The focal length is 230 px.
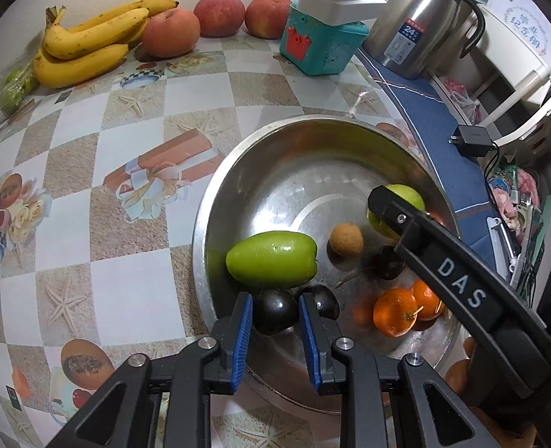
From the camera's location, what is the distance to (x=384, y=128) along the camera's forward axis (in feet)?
0.797

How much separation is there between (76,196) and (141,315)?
0.376ft

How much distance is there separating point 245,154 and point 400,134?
0.214m

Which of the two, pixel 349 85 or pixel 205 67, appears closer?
pixel 205 67

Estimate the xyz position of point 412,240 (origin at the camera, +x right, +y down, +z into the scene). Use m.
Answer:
(0.052, 0.006, 0.078)

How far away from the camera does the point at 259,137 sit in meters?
0.155

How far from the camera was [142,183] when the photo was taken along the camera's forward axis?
15.8 centimetres

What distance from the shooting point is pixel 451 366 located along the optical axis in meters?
0.163

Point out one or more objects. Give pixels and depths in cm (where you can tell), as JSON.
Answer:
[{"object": "green fruit", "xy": [271, 261], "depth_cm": 12.9}, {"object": "teal box", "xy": [322, 50], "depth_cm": 20.7}, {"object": "black charger", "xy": [472, 142]}, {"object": "steel bowl", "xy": [227, 183], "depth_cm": 14.2}, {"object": "dark plum", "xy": [273, 318], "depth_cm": 11.3}, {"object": "brown fruit", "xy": [347, 240], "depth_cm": 15.8}]

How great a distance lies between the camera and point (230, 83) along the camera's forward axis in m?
0.210

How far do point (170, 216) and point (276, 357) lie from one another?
0.401 ft

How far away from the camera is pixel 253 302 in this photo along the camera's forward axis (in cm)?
12.1

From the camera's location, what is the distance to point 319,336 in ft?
0.256

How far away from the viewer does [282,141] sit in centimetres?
16.9

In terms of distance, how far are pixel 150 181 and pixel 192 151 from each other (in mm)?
42

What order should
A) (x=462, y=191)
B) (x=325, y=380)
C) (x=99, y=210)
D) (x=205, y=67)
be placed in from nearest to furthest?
(x=325, y=380) → (x=99, y=210) → (x=205, y=67) → (x=462, y=191)

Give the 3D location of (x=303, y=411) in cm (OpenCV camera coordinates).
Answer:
(1.7, 10.7, 10.2)

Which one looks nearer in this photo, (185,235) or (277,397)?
(277,397)
